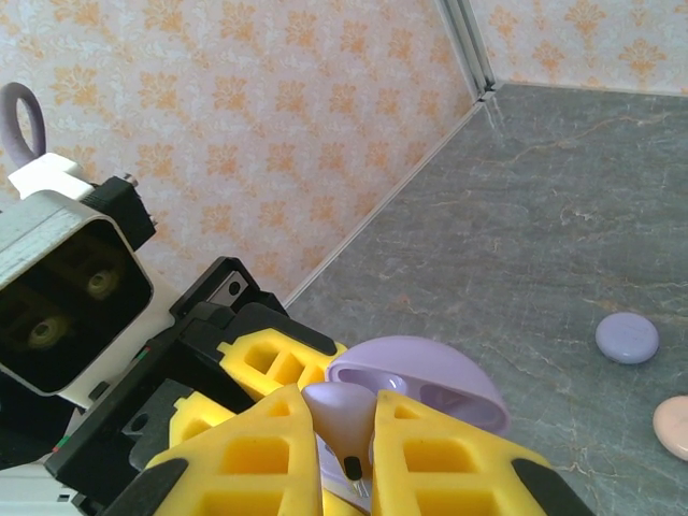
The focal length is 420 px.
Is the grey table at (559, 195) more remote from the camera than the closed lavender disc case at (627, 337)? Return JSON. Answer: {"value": true}
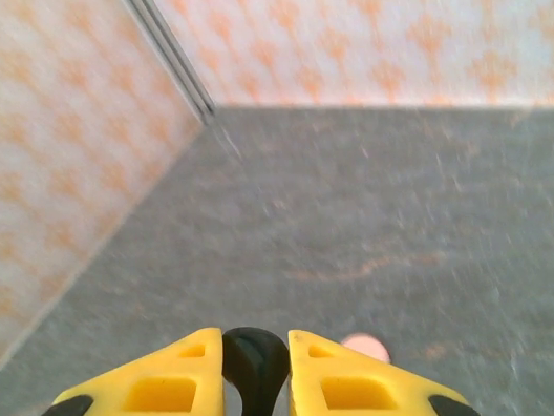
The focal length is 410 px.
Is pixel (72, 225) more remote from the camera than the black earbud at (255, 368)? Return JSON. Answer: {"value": true}
